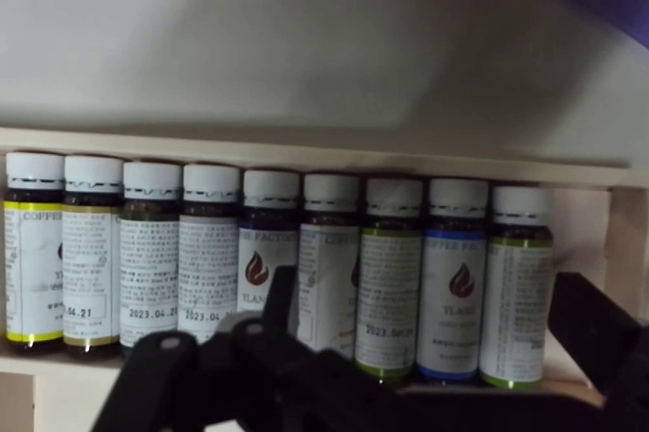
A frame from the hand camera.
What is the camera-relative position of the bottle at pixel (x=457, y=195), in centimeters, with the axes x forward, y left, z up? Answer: (16.9, -4.2, 1.4)
